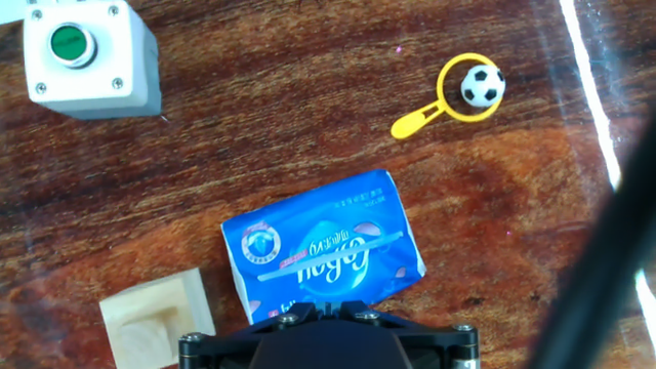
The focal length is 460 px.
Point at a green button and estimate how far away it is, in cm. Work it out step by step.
Pixel: (69, 40)
Edge pixels: (51, 43), (86, 43)
Size in pixels = 86 - 51 = 35 px
Actual size: about 2.4 cm
Depth = focal length * actual size / size in pixels = 460 * 2.4 / 35 = 31.5 cm
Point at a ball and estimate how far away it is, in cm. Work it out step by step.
Pixel: (484, 82)
Edge pixels: (461, 86), (504, 86)
Size in pixels = 504 - 461 = 43 px
Actual size: about 3.5 cm
Depth = focal length * actual size / size in pixels = 460 * 3.5 / 43 = 37.4 cm
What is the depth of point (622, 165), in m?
0.429
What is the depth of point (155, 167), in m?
0.400
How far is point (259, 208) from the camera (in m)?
0.371
